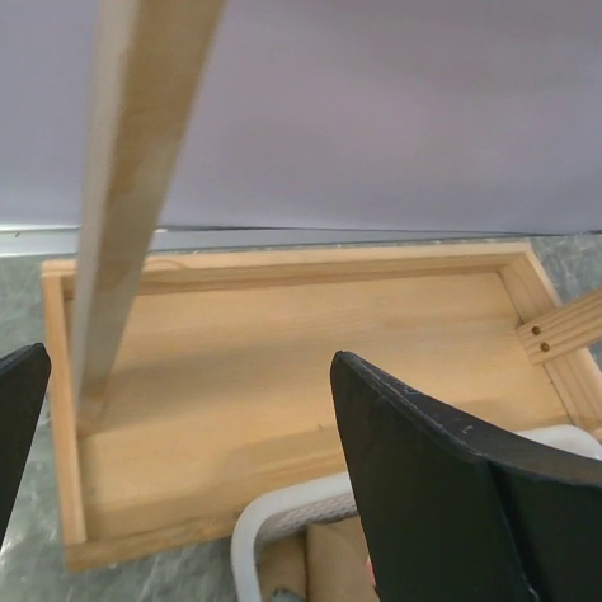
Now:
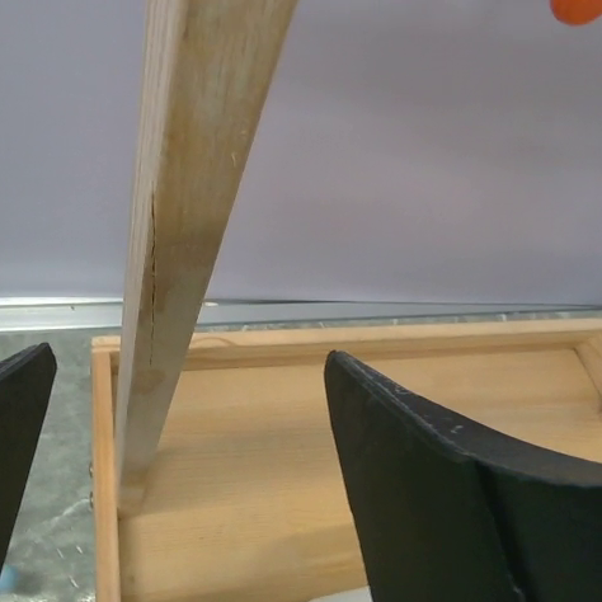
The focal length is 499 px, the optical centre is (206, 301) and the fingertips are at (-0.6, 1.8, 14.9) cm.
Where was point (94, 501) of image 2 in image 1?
[52, 421]
